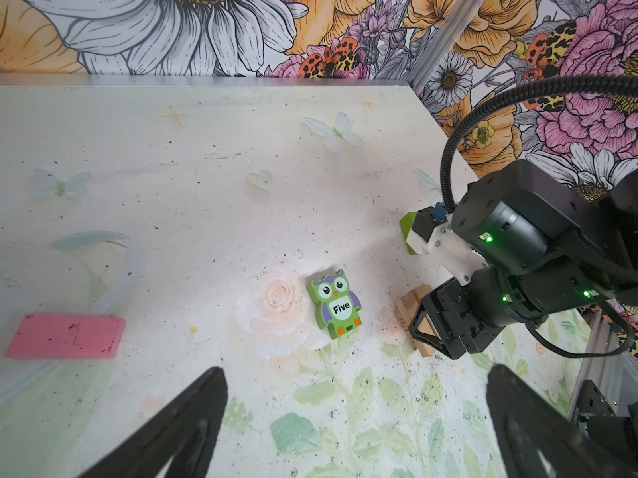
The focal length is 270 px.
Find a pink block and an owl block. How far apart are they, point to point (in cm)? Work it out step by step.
Pink block: at (48, 335), depth ≈ 20.8 cm
Owl block: at (337, 304), depth ≈ 32.5 cm
Offset in the image plane ≈ 21.5 cm
Depth offset = 32.5 - 20.8 = 11.7 cm
Total distance = sqrt(offset in the image plane^2 + depth offset^2) = sqrt(21.5^2 + 11.7^2) = 24.5 cm
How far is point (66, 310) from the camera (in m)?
0.23
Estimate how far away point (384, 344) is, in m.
0.35
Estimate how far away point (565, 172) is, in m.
0.61
